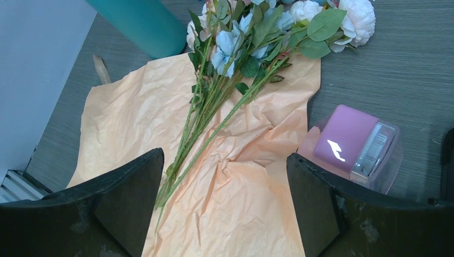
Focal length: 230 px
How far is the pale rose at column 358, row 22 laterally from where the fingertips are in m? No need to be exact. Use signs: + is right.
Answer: +0.18
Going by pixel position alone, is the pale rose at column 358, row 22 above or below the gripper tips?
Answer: above
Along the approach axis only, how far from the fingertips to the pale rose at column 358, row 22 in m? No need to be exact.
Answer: 0.22
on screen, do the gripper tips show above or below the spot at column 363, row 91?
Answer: below
